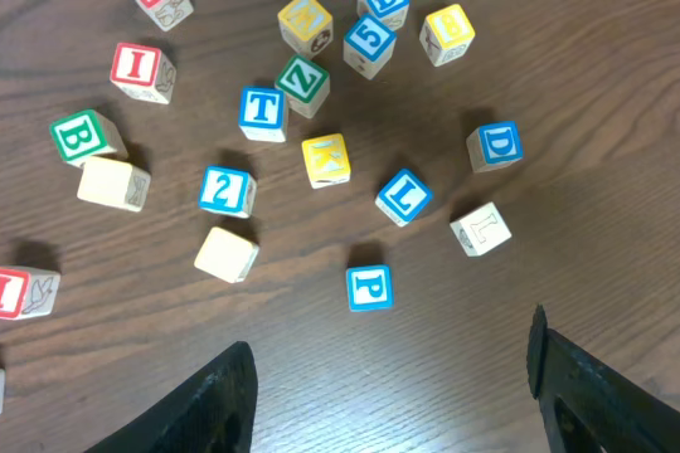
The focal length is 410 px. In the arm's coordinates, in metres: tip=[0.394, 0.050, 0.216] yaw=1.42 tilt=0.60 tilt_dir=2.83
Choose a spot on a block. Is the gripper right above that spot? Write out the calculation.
Block: at (228, 253)
Spot straight below the gripper: (355, 316)
Error right in the image ≈ -0.089 m
Error up in the image ≈ 0.044 m
Image right, in the arm's axes = (cos(yaw), sin(yaw)) = (cos(1.42), sin(1.42)) = (0.150, 0.989)
Image up, in the arm's axes = (-sin(yaw), cos(yaw)) = (-0.989, 0.150)
Move = error right · image right + error up · image up = -0.089 · (0.150, 0.989) + 0.044 · (-0.989, 0.150) = (-0.057, -0.081) m
Target = tip + move = (0.394, 0.050) + (-0.057, -0.081) = (0.337, -0.031) m
Distance to move = √((-0.057)² + (-0.081)²) = 0.099 m
Lined up (within 0.02 m)? 0.099 ≥ 0.02, so no
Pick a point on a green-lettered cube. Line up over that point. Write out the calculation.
Green-lettered cube: at (85, 134)
Spot straight below the gripper: (355, 316)
Error right in the image ≈ -0.189 m
Error up in the image ≈ 0.124 m
Image right, in the arm's axes = (cos(yaw), sin(yaw)) = (cos(1.42), sin(1.42)) = (0.150, 0.989)
Image up, in the arm's axes = (-sin(yaw), cos(yaw)) = (-0.989, 0.150)
Move = error right · image right + error up · image up = -0.189 · (0.150, 0.989) + 0.124 · (-0.989, 0.150) = (-0.151, -0.168) m
Target = tip + move = (0.394, 0.050) + (-0.151, -0.168) = (0.243, -0.118) m
Distance to move = √((-0.151)² + (-0.168)²) = 0.226 m
Lined up before the move (within 0.02 m)? 0.226 ≥ 0.02, so no
